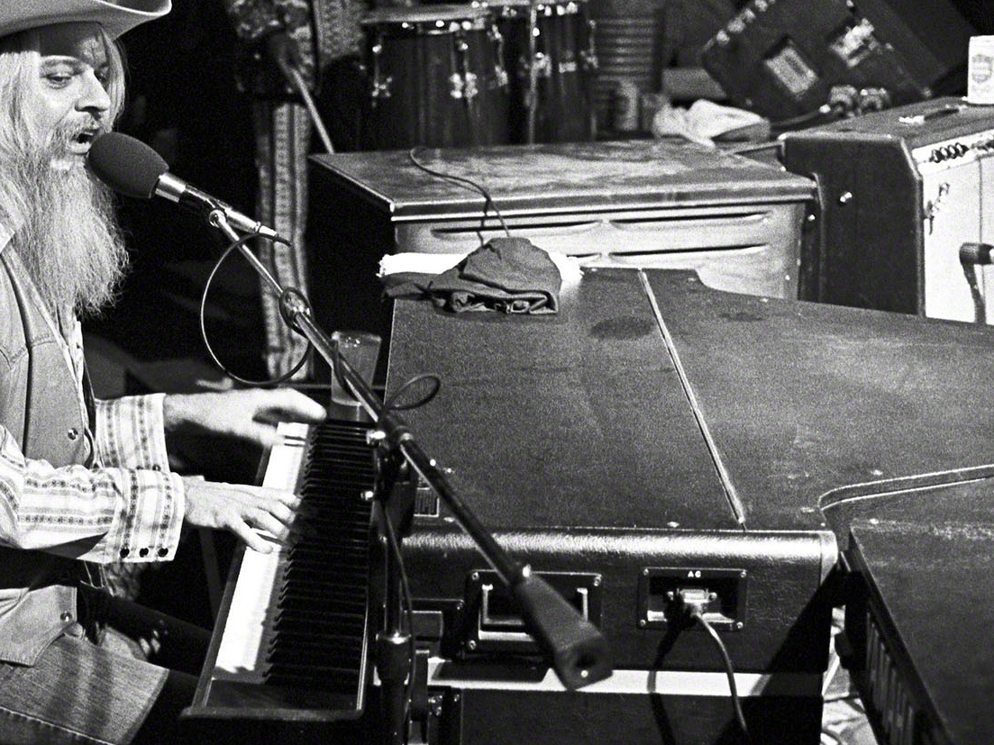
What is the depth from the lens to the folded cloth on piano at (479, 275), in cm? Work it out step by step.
Opposite edges: (380, 275), (579, 275)
Real span across the line of sight ≈ 32.2 cm
Apparent span = 579 - 380 = 199 px
Focal length ≈ 2040 px
Distance = focal length * real span / apparent span = 2040 * 32.2 / 199 = 330.1 cm
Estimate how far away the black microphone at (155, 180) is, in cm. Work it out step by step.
Opposite edges: (101, 133), (281, 242)
Real span across the line of sight ≈ 26.1 cm
Apparent span = sqrt((281 - 101)^2 + (242 - 133)^2) = 210 px
Distance = focal length * real span / apparent span = 2040 * 26.1 / 210 = 253.5 cm
